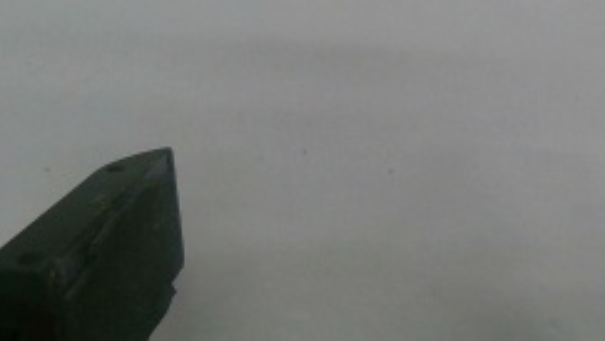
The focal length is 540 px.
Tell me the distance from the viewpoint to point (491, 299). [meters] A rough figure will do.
0.12 m.
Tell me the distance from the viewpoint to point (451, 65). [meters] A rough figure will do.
0.15 m.
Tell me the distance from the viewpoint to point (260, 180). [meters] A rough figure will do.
0.13 m.
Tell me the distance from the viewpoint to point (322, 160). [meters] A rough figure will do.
0.13 m.
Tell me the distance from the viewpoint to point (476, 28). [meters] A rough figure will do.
0.16 m.
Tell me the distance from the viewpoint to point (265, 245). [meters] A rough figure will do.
0.12 m.
